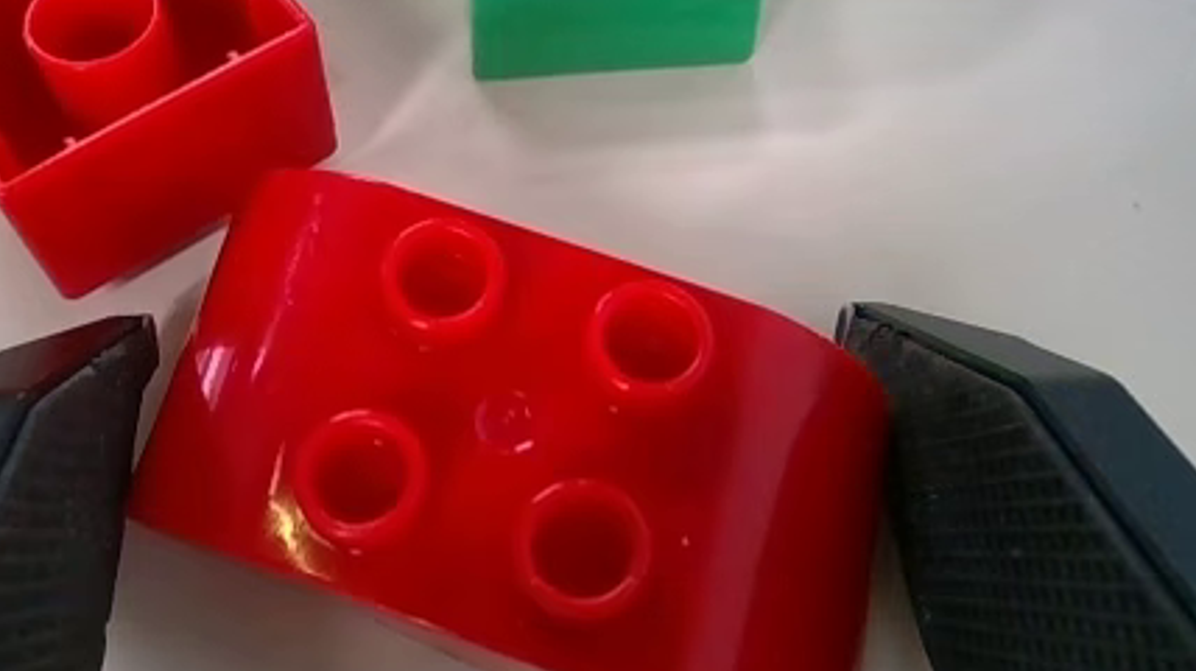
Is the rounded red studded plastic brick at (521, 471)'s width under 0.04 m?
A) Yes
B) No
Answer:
A) Yes
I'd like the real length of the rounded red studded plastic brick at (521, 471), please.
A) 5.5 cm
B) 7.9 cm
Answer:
A) 5.5 cm
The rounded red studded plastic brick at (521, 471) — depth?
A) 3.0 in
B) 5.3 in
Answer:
A) 3.0 in
